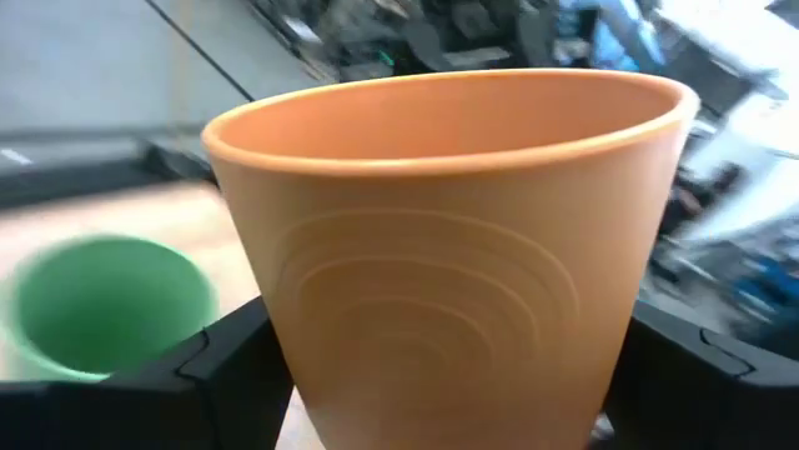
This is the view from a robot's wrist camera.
[request] If the gripper moved a little to the left in this view, would it get closer to the green cup at x=109, y=299?
[reply] Yes.
[request] Which side should I shove the green cup at x=109, y=299 from, right or left, so it slides out of the frame across the closer side edge?
[reply] Right.
[request] With only the camera's flash lighting them and equally reflective surfaces, which should I tell someone will look dimmer, the green cup at x=109, y=299 or the orange cup at x=445, y=198?
[reply] The green cup.
[request] If each object's y is its pixel distance from the top edge of the image, which is farther from zero, the orange cup at x=445, y=198 or the green cup at x=109, y=299?
[reply] The green cup.
